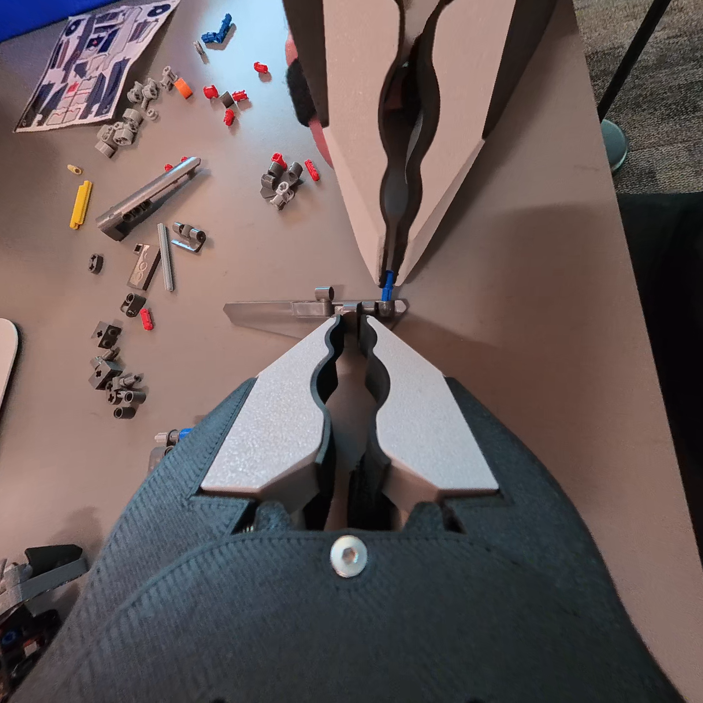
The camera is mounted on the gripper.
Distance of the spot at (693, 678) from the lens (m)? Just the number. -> 0.097
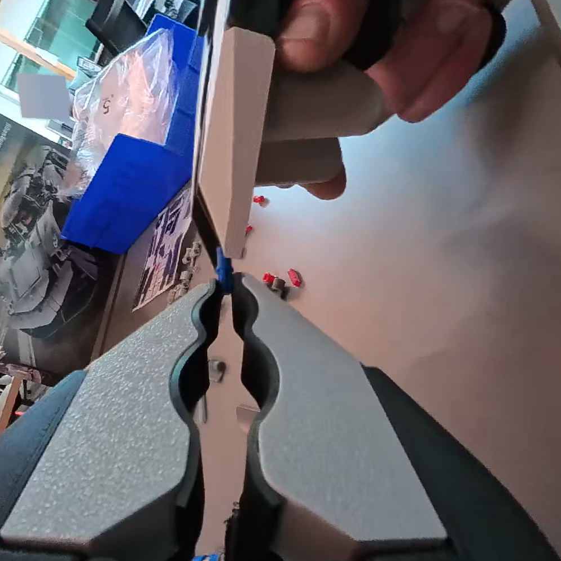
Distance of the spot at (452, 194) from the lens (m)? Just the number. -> 0.219
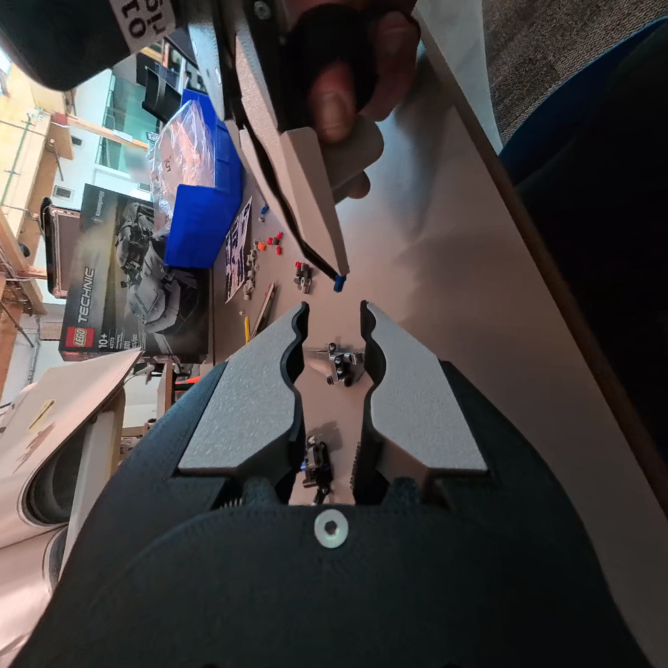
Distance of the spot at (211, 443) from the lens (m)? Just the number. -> 0.068
